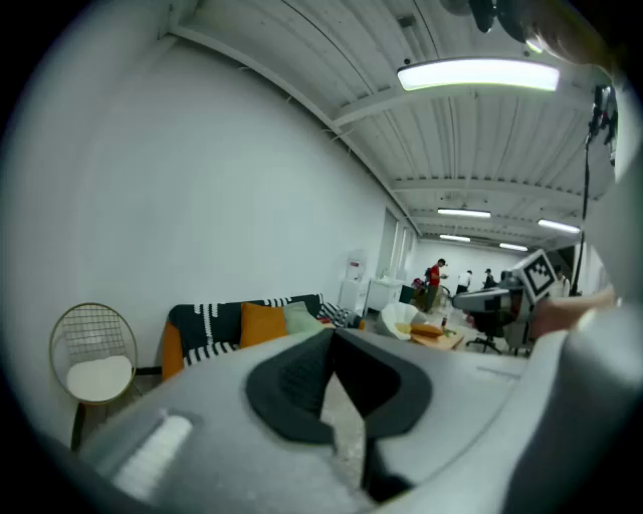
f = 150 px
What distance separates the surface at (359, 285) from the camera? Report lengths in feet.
around 6.9 ft
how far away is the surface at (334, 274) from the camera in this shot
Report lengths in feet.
around 7.0 ft
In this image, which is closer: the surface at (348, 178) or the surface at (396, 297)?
the surface at (348, 178)
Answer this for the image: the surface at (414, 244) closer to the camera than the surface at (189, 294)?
no
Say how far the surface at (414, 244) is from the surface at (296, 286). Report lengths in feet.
around 20.9 ft
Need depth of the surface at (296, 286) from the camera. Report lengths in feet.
around 5.5 ft
